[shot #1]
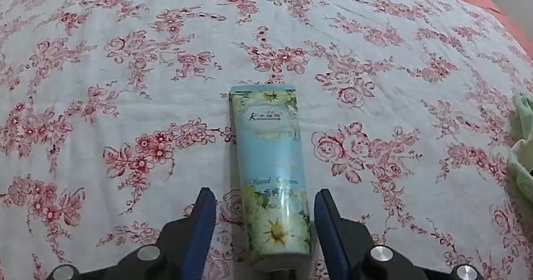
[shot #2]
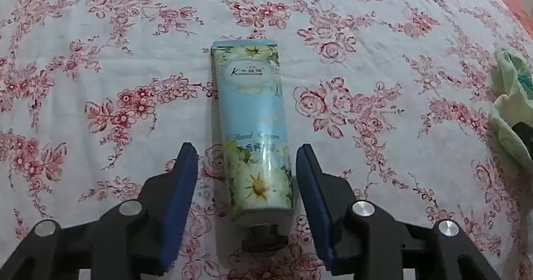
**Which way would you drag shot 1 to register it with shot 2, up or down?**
Up.

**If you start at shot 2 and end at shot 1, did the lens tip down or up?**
Up.

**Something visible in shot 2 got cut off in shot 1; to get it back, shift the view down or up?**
Down.

